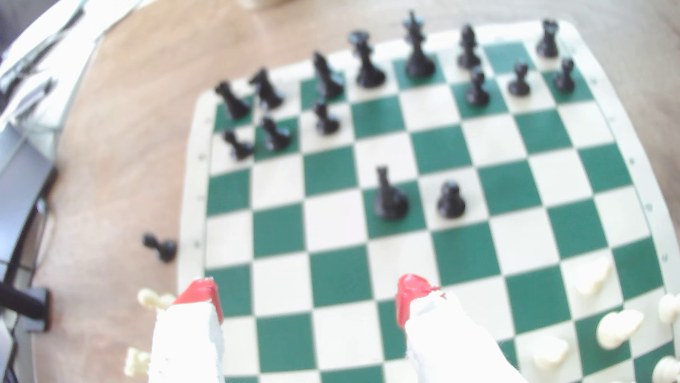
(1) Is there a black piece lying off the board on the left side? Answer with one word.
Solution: Yes
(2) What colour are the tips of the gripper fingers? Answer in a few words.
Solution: Bright red
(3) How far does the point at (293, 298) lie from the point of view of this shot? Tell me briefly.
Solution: Approximately 24.0 centimetres.
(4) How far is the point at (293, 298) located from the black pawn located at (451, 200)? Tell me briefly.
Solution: 10.3 centimetres
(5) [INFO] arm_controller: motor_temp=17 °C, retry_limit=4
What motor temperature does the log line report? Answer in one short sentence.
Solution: The motor temperature is 17 °C.
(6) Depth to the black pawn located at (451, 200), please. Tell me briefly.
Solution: Roughly 23.7 centimetres from the viewpoint.
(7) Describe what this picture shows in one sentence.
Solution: A gripper with two white fingers reaches over a chessboard on a wooden table, with black pieces mostly at the far side and some white pieces near the lower edges.
